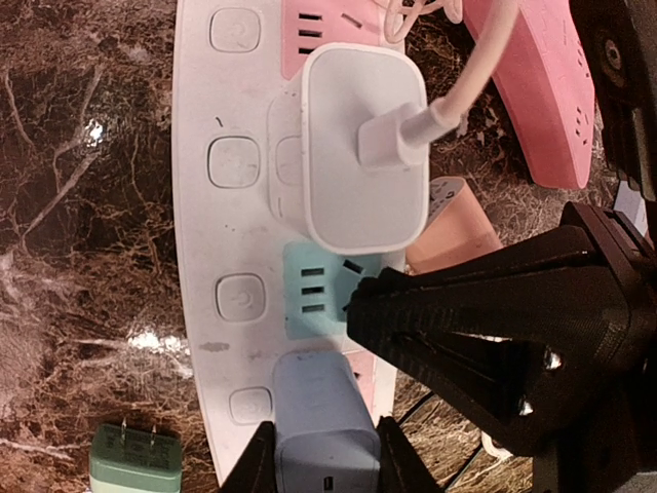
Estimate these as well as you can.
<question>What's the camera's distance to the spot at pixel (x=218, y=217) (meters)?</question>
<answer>Maybe 0.101 meters.</answer>
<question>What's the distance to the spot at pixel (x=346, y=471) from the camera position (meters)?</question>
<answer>I'd estimate 0.075 meters.</answer>
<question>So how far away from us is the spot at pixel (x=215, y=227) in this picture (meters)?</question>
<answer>Looks like 0.101 meters.</answer>
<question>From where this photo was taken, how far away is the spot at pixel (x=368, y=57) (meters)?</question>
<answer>Roughly 0.088 meters from the viewpoint.</answer>
